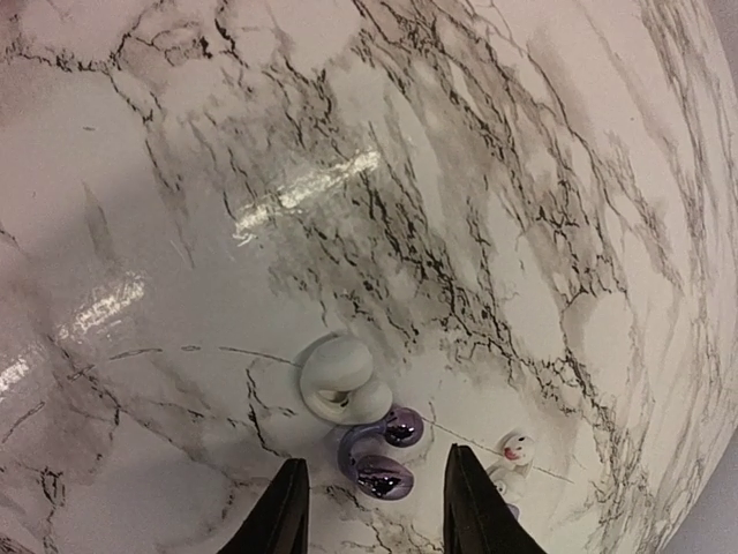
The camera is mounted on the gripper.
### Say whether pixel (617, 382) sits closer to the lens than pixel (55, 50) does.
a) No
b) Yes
a

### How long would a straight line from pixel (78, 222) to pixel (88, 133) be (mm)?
23 mm

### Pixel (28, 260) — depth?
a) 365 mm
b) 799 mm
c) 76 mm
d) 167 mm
c

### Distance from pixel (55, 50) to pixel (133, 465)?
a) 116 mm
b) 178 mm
a

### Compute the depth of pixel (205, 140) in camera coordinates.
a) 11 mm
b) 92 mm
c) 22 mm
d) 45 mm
b

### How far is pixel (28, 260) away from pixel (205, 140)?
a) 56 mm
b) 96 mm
a

